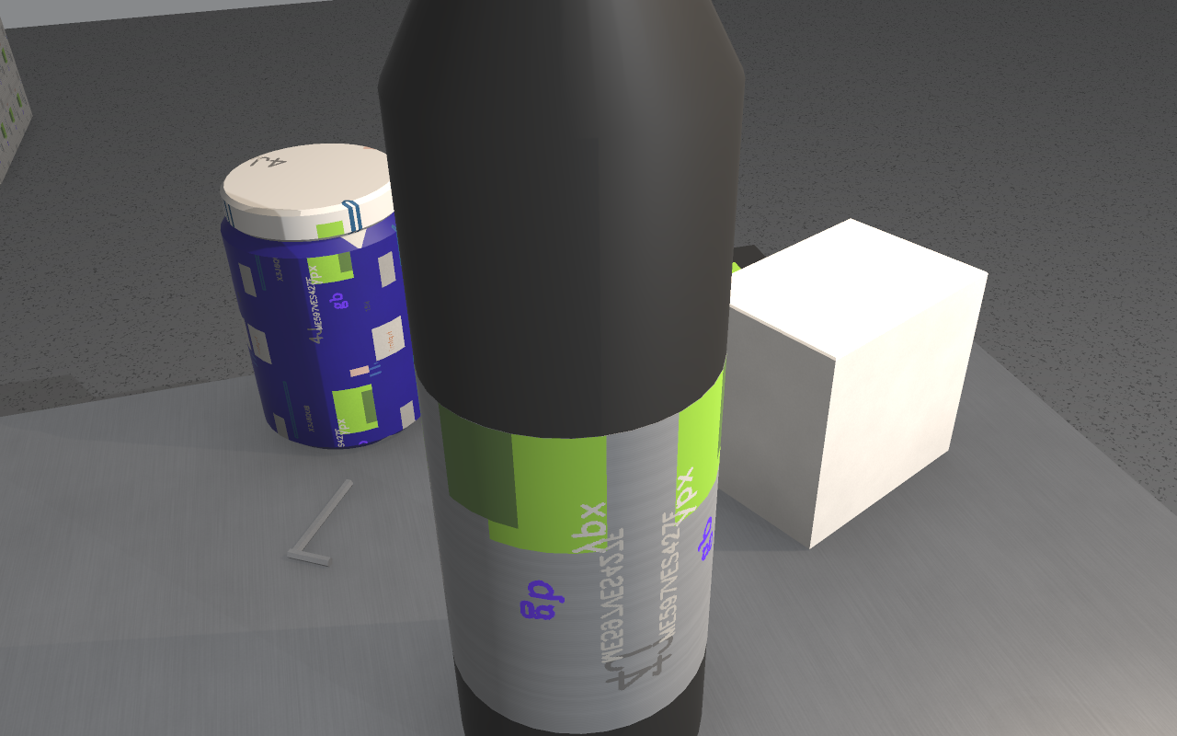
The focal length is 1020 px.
Find the distance between the jar at (322, 293) and the camera. Answer in inches. Tell me briefly. -> It's 17.7 in away.
Now determine: the box at (841, 373) or the hex key at (314, 527), which is farther from the camera? Tell me briefly. -> Probably the hex key.
How far is it from the box at (841, 373) over to the hex key at (314, 527), in inches? Tell me briefly. -> Somewhere around 9.3 in.
Depth-wise, which is further back, the point at (208, 695) or the point at (650, 227)? Tell me briefly. -> The point at (208, 695), I'd say.
camera-to-point at (708, 602) minus camera-to-point at (464, 205), in inches? Tell me briefly. -> by 4.2 in
what depth is the point at (683, 522) at
Answer in inches. Tell me briefly. -> Estimated at 11.3 in.
